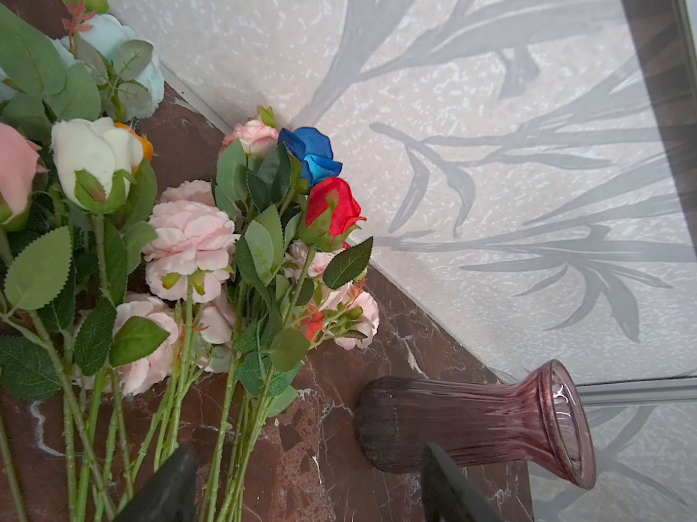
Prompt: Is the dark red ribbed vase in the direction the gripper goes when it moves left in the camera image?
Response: no

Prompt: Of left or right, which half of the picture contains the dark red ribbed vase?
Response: right

